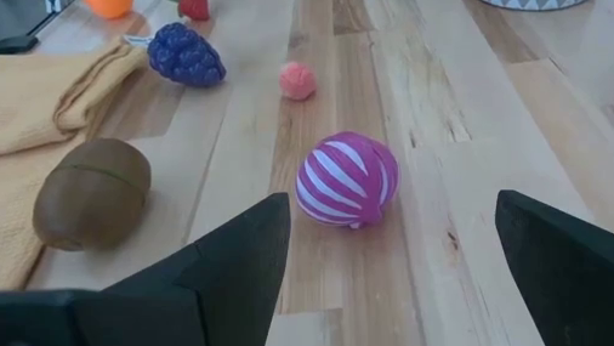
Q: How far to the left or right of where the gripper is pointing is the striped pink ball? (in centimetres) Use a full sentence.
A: For the fingers to line up with the striped pink ball, the hand should shift 1.4 centimeters to the left.
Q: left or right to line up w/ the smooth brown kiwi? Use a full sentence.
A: The lateral correction needed for the smooth brown kiwi is to the left.
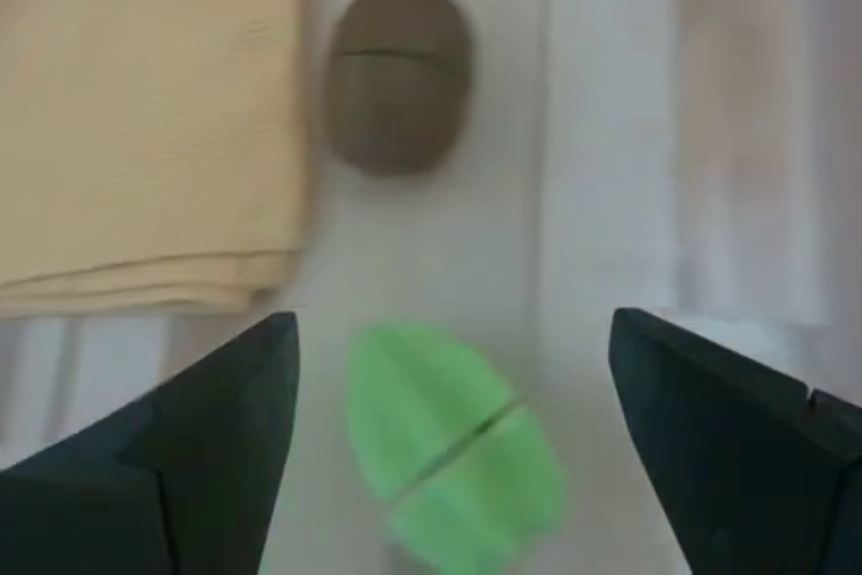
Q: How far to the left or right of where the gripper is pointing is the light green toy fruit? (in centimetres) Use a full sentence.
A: For the fingers to line up with the light green toy fruit, the hand should shift 0.7 centimeters to the right.
